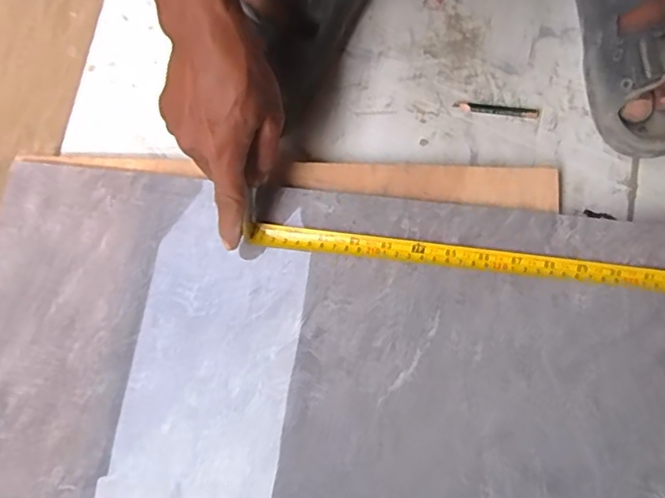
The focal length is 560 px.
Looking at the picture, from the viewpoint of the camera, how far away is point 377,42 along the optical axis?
506 millimetres

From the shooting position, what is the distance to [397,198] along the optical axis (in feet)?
1.460

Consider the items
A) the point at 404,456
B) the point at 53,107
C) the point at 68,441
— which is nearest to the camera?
the point at 404,456

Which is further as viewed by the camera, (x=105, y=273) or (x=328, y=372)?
(x=105, y=273)

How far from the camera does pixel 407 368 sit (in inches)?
16.54

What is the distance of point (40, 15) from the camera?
632 millimetres

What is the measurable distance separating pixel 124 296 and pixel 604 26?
1.447 ft

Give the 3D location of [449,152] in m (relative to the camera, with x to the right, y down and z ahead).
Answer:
(0.102, -0.083, 0.477)

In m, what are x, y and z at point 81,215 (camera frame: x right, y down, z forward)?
(-0.202, -0.027, 0.486)

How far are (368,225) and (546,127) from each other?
17.8 centimetres

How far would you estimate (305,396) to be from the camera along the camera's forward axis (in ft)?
1.407

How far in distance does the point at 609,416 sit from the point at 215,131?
343mm

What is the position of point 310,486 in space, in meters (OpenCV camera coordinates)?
(-0.015, 0.175, 0.416)

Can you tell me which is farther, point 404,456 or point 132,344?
point 132,344

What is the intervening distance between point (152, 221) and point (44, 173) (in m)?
0.105

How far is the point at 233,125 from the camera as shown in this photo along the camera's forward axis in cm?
38.2

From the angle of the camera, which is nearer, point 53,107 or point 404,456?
point 404,456

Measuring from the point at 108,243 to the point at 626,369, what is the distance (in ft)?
1.364

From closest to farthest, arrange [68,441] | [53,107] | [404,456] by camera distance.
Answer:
1. [404,456]
2. [68,441]
3. [53,107]

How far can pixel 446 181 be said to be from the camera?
451mm

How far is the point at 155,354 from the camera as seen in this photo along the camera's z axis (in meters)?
0.455

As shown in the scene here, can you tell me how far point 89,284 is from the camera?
473mm

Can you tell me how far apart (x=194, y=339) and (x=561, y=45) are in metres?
0.400
